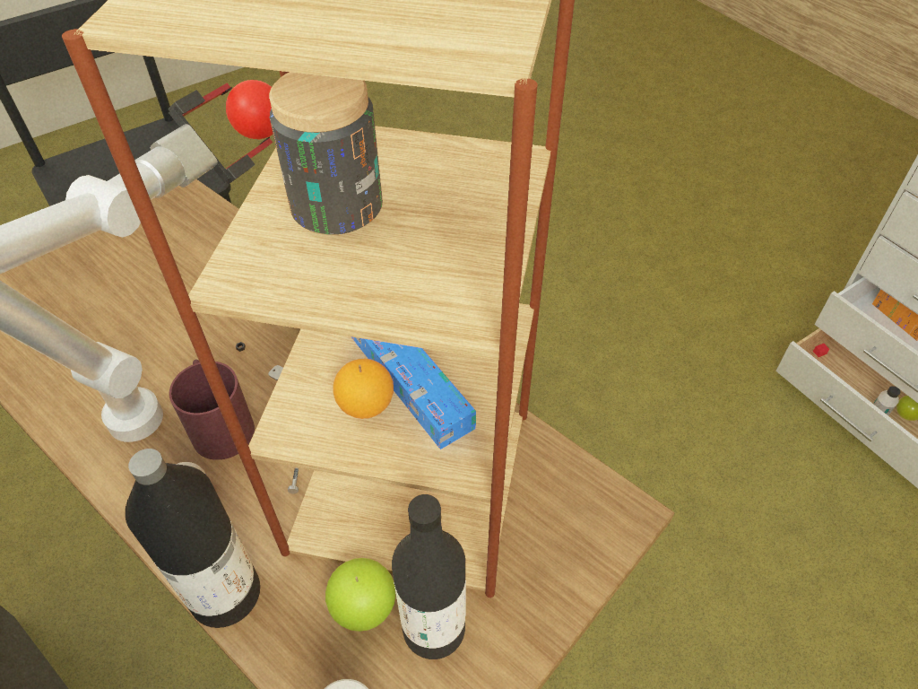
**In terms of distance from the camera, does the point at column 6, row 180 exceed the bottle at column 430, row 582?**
Yep

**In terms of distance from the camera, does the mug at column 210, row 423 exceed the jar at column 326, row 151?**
Yep

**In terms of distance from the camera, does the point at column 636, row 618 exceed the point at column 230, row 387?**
Yep

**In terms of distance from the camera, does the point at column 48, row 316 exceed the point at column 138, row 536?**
Yep

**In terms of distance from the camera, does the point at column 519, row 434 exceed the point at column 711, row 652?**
Nope

